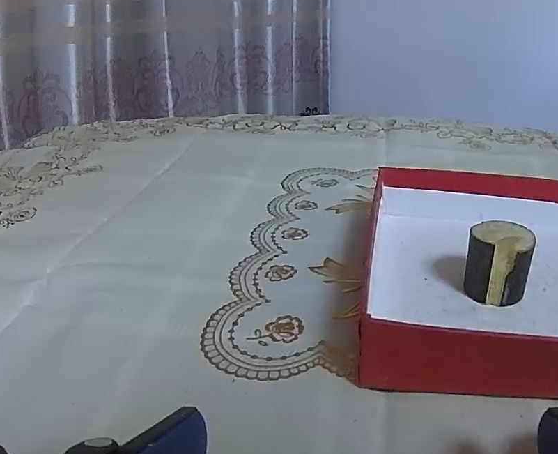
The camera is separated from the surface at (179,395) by 206 millimetres.
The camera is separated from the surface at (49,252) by 333 millimetres.
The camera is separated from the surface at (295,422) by 189 millimetres.
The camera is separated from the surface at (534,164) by 484 millimetres.
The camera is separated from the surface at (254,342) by 238 millimetres.
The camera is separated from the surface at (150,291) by 285 millimetres.
